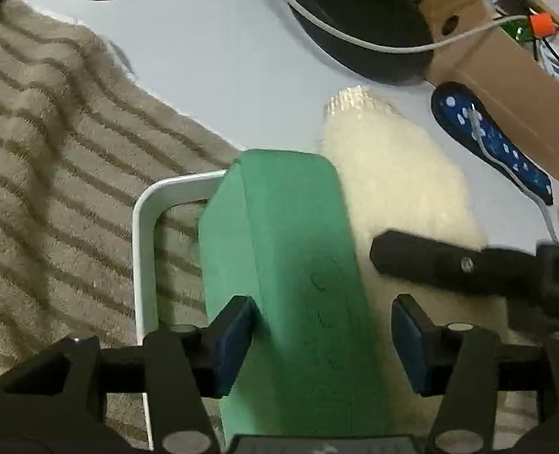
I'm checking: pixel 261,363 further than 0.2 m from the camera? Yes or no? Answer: no
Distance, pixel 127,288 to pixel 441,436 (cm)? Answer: Around 18.2 cm.
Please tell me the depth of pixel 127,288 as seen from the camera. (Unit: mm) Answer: The depth is 215 mm.
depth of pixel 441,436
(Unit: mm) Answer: Depth: 61 mm.
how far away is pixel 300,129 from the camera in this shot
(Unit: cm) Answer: Its depth is about 32.1 cm.
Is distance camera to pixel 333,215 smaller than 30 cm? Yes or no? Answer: yes
